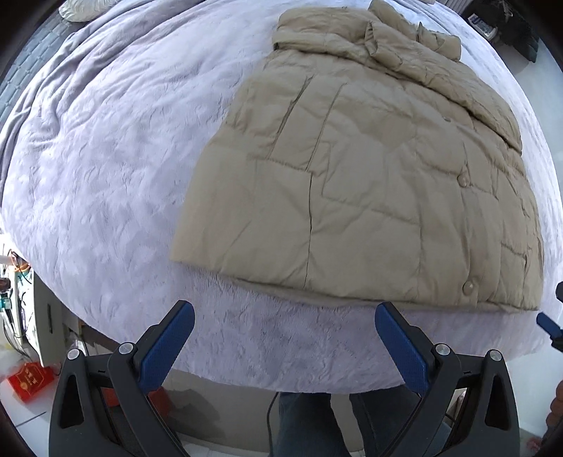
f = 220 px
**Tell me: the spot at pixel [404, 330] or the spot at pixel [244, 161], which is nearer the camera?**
the spot at pixel [404, 330]

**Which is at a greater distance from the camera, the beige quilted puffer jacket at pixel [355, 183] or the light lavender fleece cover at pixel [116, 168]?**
the light lavender fleece cover

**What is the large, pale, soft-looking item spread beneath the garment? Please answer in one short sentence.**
It is a light lavender blanket or bed cover.

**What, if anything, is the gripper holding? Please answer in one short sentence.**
The gripper is not holding anything.

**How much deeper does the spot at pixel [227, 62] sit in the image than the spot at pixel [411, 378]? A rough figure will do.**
about 17 centimeters

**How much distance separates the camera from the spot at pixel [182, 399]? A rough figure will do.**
about 69 centimeters

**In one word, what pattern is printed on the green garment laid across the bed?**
None

